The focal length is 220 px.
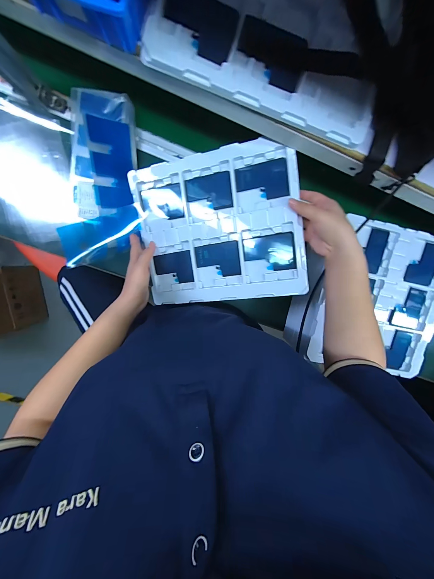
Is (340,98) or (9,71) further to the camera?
(9,71)

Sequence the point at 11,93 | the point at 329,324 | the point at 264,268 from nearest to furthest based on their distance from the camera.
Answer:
the point at 329,324
the point at 264,268
the point at 11,93

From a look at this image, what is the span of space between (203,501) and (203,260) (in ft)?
1.203

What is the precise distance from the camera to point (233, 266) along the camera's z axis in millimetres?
432

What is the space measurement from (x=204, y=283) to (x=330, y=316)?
24.1 cm

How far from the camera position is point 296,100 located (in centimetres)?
30.7

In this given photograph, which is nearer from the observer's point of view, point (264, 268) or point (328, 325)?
point (328, 325)

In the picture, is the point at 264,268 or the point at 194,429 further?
the point at 264,268

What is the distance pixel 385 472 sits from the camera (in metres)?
0.156

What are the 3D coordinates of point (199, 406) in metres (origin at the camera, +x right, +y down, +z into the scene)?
(-0.016, 0.101, 0.194)

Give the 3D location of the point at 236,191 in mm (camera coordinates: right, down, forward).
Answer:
(36, -182, 416)

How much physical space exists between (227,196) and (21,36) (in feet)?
1.481

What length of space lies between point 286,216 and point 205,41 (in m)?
0.258

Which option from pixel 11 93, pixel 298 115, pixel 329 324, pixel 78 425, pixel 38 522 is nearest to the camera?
pixel 38 522

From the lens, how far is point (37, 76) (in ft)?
1.438

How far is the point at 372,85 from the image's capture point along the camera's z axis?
0.314 meters

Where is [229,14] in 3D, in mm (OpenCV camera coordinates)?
(16, -355, 290)

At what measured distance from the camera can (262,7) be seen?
0.949 feet

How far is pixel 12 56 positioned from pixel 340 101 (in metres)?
0.541

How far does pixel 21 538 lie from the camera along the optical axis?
0.135 meters

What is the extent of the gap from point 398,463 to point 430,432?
0.073 meters

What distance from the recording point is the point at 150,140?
1.718ft

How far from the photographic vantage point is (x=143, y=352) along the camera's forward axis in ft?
0.817
